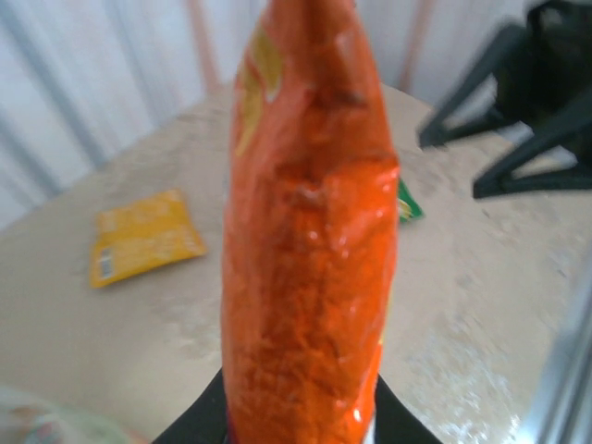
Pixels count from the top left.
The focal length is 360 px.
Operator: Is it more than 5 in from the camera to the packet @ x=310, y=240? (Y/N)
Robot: N
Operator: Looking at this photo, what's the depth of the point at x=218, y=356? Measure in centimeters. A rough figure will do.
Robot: 44 cm
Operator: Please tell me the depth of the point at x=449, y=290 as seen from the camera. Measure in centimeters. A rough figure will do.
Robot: 49 cm
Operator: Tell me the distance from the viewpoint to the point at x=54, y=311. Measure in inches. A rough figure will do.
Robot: 19 in
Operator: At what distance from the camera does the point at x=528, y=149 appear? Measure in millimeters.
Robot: 165 mm
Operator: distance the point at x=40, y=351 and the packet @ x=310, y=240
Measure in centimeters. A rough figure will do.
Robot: 52 cm
